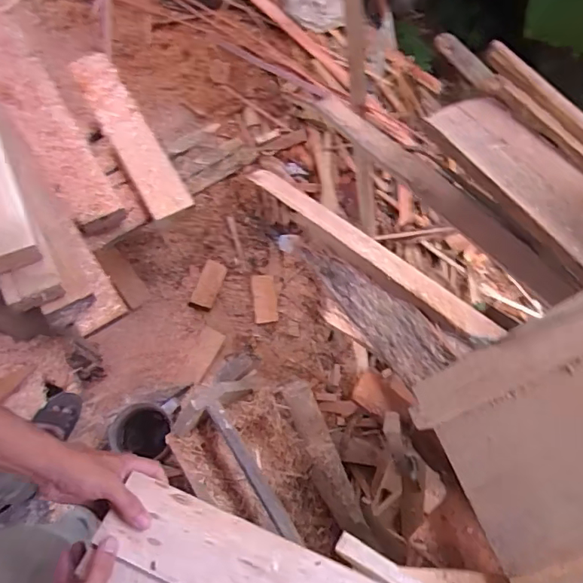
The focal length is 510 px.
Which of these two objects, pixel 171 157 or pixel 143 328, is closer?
pixel 171 157

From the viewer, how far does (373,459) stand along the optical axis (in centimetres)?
213.4

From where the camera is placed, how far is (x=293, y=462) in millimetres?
1090

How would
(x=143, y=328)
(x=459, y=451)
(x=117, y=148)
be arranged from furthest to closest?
(x=143, y=328) > (x=117, y=148) > (x=459, y=451)

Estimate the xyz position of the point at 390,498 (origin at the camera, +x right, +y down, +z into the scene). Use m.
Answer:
(0.380, 0.793, 1.953)

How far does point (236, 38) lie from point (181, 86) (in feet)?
1.127

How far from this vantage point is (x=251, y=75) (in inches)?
91.75

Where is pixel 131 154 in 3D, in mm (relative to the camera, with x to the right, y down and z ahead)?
(-499, -426, 1586)

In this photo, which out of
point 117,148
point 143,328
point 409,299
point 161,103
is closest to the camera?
point 409,299

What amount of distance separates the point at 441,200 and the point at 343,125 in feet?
0.825

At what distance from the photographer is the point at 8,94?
1522 mm

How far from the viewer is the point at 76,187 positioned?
1.437m

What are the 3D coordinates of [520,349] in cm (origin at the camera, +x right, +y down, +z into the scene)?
(28.1, 7.1, 62.6)

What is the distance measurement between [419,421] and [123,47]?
2508 mm

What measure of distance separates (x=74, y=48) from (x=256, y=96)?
0.947 m

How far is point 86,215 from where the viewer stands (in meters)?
1.404

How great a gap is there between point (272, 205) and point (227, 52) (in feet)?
2.608

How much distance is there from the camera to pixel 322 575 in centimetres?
51.8

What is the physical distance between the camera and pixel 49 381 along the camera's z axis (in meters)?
1.427

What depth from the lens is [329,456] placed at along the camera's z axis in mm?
1360

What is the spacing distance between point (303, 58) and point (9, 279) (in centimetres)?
182.0

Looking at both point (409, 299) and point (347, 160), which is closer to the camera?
point (409, 299)

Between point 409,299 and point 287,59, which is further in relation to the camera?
point 287,59
